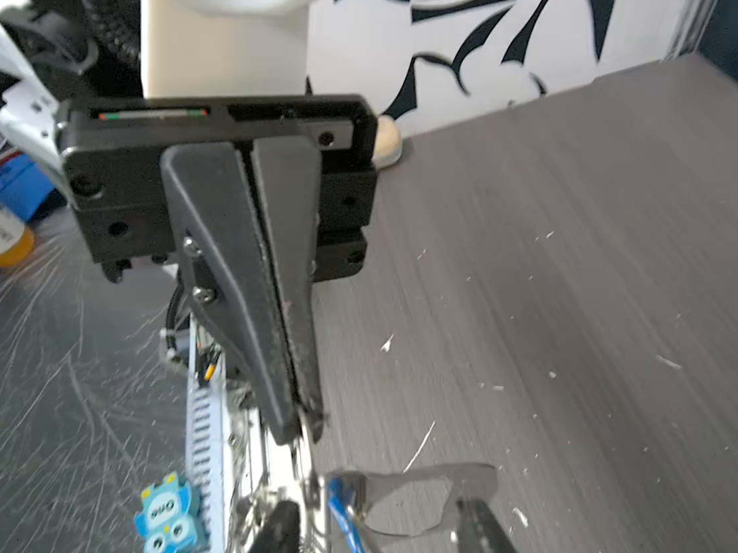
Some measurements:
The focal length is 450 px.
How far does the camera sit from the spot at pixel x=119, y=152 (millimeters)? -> Somewhere near 124 mm.
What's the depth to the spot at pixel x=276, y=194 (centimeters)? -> About 13.0 cm.
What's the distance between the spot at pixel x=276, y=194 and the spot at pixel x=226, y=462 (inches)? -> It comes to 15.9 in.
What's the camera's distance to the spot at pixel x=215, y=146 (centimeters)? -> About 12.9 cm.
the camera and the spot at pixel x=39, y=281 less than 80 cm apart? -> Yes
